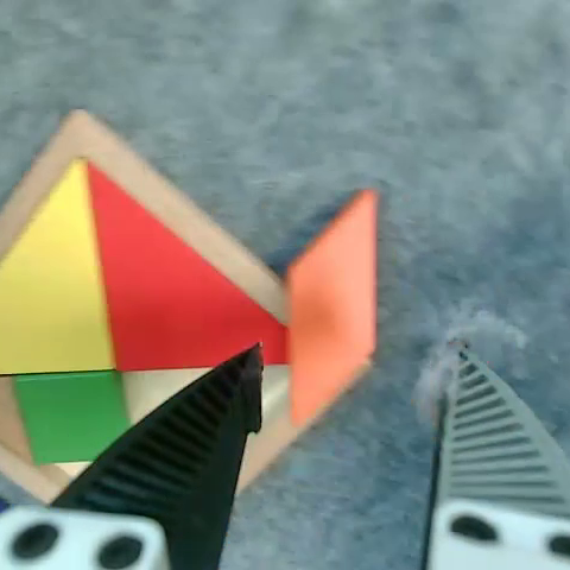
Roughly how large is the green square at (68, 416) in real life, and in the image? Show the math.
Real span ≈ 3.6 cm
Opposite edges: (23, 420), (124, 412)
Span in pixels = √((124 - 23)² + (420 - 412)²) = 101 px
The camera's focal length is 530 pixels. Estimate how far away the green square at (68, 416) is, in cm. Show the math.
Distance = focal length · real span / span in pixels = 530 · 3.6 / 101 = 18.9 cm
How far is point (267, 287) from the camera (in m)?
0.172
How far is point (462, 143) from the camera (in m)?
0.165
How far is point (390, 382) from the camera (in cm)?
18.9
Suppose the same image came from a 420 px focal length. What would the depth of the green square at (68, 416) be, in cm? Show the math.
Distance = focal length · real span / span in pixels = 420 · 3.6 / 101 = 15.0 cm
